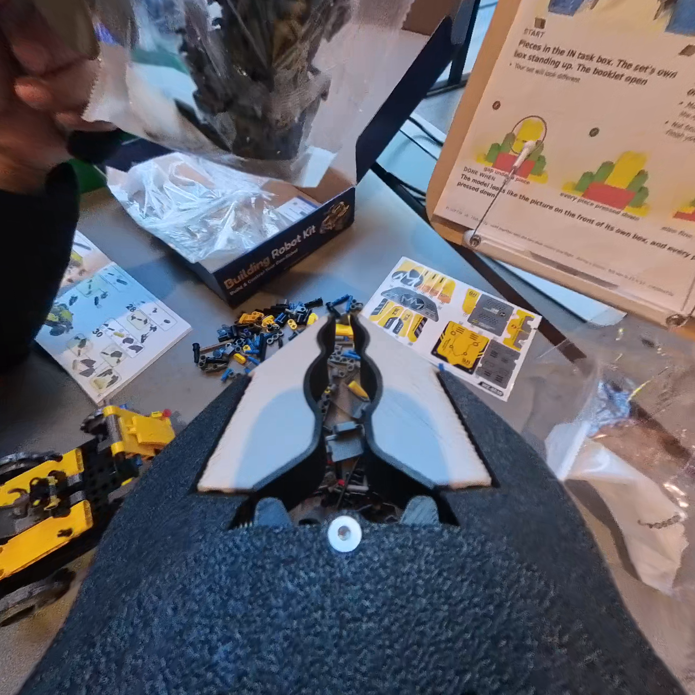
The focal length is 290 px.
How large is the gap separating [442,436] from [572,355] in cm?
34.5

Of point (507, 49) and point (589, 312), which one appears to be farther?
point (589, 312)

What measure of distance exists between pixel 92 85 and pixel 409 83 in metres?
0.335

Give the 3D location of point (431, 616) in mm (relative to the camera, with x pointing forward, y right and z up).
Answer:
(42, 12, -39)

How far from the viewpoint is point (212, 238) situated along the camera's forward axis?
360 millimetres

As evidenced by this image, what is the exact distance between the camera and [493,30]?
0.257 m

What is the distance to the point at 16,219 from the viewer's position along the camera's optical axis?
226 millimetres

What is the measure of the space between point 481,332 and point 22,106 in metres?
0.417

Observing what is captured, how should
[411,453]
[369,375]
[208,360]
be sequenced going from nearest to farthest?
[411,453], [369,375], [208,360]

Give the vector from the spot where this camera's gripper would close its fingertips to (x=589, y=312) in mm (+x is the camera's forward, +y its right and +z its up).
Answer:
(201, 294, 29)

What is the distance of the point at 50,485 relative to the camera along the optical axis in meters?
0.230

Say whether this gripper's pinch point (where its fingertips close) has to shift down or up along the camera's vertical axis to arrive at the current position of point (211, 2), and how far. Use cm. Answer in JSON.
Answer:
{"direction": "up", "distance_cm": 12.3}

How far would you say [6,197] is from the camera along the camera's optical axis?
20.8 centimetres

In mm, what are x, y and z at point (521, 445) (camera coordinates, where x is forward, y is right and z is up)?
(73, 43, -24)

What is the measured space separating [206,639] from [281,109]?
0.187m

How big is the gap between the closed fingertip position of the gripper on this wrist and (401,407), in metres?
0.077

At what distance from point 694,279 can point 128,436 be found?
0.487 meters

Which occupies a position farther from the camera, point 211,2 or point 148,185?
point 148,185

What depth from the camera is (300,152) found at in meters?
0.184

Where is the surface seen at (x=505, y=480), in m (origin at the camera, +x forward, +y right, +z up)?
(0.065, 0.035, -0.030)

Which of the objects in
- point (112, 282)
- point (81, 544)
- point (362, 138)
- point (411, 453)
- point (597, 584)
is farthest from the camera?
point (112, 282)

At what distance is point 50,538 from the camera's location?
226 millimetres

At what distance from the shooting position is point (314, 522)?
0.844ft

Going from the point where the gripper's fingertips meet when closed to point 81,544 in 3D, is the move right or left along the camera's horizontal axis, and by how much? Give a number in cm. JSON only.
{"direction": "left", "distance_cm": 21.9}

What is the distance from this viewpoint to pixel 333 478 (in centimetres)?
27.0

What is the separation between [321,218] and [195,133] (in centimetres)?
22.9

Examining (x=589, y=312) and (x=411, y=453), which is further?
(x=589, y=312)
